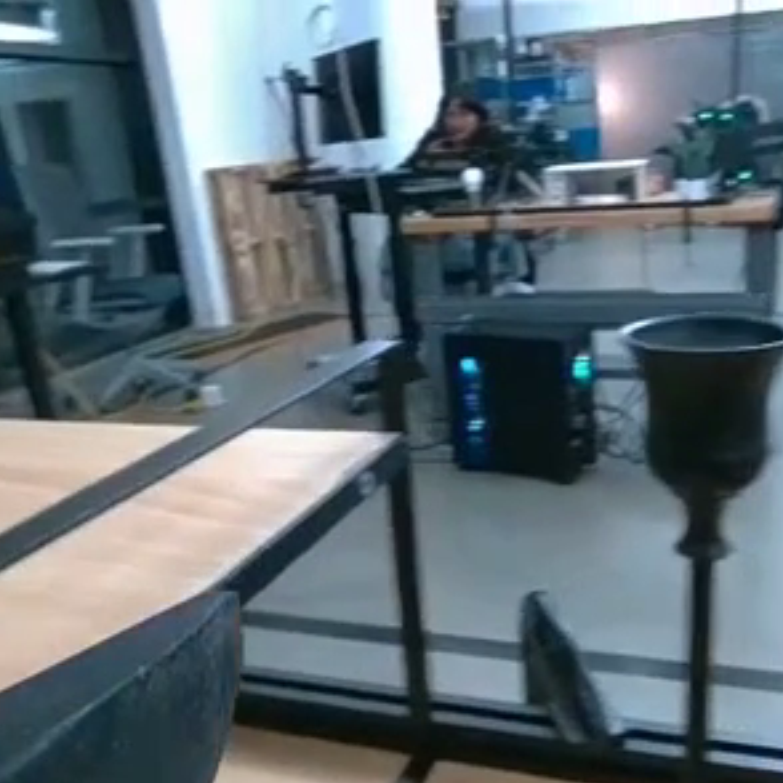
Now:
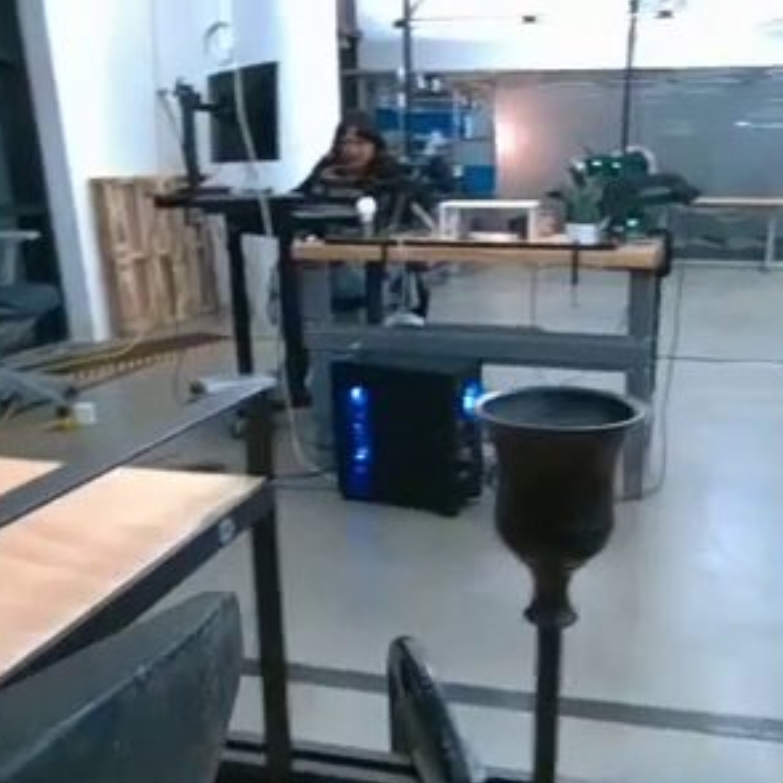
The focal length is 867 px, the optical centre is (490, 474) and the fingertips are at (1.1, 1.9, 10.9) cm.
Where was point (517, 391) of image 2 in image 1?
[663, 321]
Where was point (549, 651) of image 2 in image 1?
[703, 583]
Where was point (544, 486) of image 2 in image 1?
[696, 411]
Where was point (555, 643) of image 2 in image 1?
[707, 576]
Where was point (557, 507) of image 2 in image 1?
[708, 435]
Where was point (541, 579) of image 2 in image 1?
[693, 509]
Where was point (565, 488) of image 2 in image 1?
[717, 414]
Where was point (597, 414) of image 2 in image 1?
[750, 336]
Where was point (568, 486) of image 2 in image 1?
[720, 411]
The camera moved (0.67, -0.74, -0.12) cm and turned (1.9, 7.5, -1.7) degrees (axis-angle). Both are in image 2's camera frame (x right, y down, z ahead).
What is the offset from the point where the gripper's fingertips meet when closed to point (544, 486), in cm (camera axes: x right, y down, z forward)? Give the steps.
In image 1: (696, 411)
Lens distortion: small
Without the rotation = (696, 411) rotated by (-1.9, -7.5, 1.7) degrees = (580, 445)
Shift in y = 445 − 486 = -41 px
Pixels from centre = 445 − 474 = -29 px
Depth = (focal length × move down − pixels from centre × move ahead) ÷ shift = (867 × (-0.74) − (-29) × (-0.12)) ÷ (-41) = (-641.58 − 3.48) ÷ (-41) = -645.06 ÷ (-41) = 15.7 cm
Right of the camera = (x − centre x) × depth ÷ focal length = (544 − 490) × 15.7 ÷ 867 = 1.0 cm
Down from the camera = (y − centre y) × depth ÷ focal length = (486 − 474) × 15.7 ÷ 867 = 0.2 cm
From the fingertips = (right, down, depth) − fingertips = (1.0, 0.2, 15.7) − (1.1, 1.9, 10.9) = (-0.1, -1.7, 4.8) cm
If I closed now, would that point be between the fingertips? no
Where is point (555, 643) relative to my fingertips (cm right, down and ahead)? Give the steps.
In image 1: (707, 576)
Lens distortion: small
Without the rotation = (707, 576) rotated by (-1.9, -7.5, 1.7) degrees = (587, 607)
Shift in y = 607 − 643 = -36 px
Pixels from centre = 607 − 474 = 133 px
Depth = (focal length × move down − pixels from centre × move ahead) ÷ shift = (867 × (-0.74) − 133 × (-0.12)) ÷ (-36) = (-641.58 − (-15.96)) ÷ (-36) = -625.62 ÷ (-36) = 17.4 cm
Right of the camera = (x − centre x) × depth ÷ focal length = (555 − 490) × 17.4 ÷ 867 = 1.3 cm
Down from the camera = (y − centre y) × depth ÷ focal length = (643 − 474) × 17.4 ÷ 867 = 3.4 cm
From the fingertips = (right, down, depth) − fingertips = (1.3, 3.4, 17.4) − (1.1, 1.9, 10.9) = (0.2, 1.5, 6.5) cm
If I closed now, would that point be between the fingertips? no
